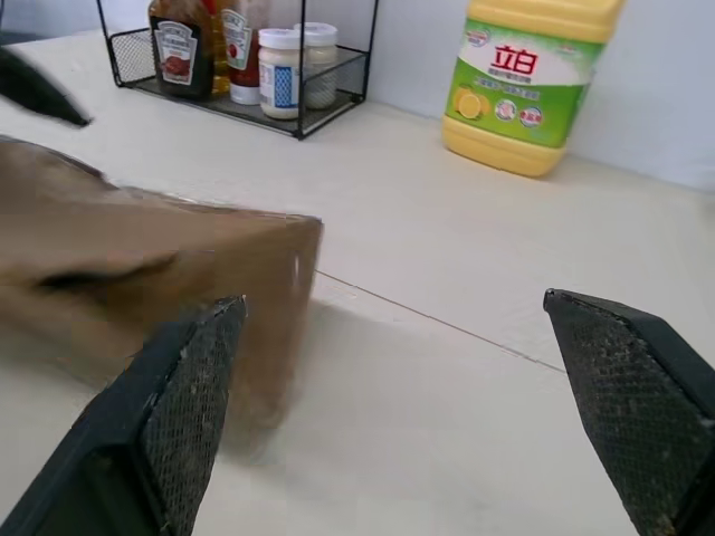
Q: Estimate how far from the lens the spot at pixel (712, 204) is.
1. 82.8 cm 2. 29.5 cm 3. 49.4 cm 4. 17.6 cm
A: 3
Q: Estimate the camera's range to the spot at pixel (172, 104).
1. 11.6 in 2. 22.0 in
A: 2
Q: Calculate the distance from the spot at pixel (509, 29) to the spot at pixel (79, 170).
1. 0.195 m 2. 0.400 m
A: 2
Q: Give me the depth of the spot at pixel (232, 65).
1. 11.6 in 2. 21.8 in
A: 2
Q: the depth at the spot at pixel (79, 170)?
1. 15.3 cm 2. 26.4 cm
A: 2
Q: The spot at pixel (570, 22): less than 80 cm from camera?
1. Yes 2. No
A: 1
